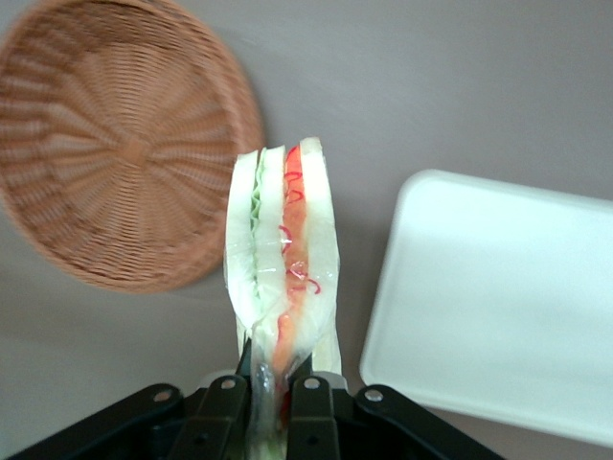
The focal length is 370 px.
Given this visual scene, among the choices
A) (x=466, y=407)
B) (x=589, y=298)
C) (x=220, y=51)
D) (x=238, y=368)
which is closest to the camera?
(x=238, y=368)

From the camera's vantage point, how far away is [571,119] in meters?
0.364

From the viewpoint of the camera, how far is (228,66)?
330mm

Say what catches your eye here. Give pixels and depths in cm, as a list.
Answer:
- sandwich (282,259): 14.6 cm

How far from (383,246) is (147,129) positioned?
285 millimetres

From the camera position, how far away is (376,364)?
0.440 metres

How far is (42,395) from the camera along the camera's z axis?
0.502 metres

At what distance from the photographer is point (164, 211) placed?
1.363 feet

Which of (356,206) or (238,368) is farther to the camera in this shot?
(356,206)

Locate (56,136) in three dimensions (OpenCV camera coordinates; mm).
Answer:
(-280, -109, 409)

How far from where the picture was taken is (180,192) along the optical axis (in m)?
0.408

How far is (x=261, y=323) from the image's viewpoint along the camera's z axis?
132mm

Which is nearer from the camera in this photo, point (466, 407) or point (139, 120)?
point (139, 120)

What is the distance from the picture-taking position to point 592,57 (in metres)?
0.351

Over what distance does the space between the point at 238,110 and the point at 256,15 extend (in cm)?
11.0

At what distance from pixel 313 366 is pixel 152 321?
1.210 ft

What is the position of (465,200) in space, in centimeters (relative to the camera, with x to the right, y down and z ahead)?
(16.4, -3.6, 39.0)

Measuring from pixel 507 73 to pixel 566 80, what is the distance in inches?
2.20
